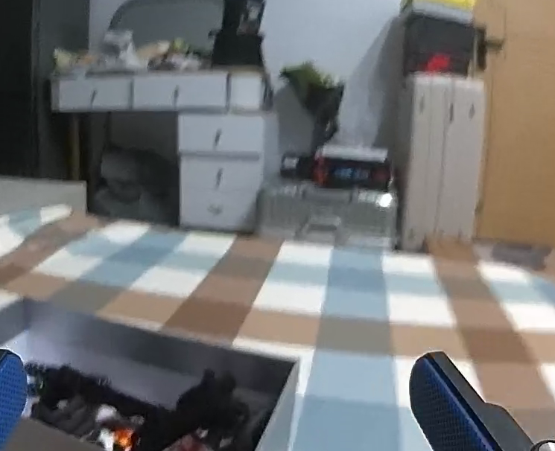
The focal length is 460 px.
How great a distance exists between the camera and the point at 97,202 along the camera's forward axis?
1.962 m

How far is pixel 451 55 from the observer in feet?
5.197

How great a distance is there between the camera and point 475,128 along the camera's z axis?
1524 millimetres

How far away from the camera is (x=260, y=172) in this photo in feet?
5.729

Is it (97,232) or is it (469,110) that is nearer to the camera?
(97,232)

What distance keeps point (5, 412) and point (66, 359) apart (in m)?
0.194

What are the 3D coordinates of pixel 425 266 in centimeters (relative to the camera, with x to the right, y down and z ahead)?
(18.2, 4.9, 54.1)

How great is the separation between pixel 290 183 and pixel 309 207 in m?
0.127

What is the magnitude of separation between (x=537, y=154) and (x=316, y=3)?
1279mm

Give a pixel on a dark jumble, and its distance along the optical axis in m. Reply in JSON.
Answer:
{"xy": [135, 411], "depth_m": 0.228}

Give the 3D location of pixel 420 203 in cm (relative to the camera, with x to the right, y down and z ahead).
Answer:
(52.2, -7.8, 161.7)

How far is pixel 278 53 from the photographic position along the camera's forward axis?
2.046m

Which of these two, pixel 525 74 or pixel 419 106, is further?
pixel 525 74

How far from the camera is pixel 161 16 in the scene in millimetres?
2010

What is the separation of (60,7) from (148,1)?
1.432ft

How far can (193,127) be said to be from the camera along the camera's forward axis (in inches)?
68.17

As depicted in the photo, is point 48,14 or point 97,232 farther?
point 48,14

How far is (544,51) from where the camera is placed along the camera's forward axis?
6.021 ft
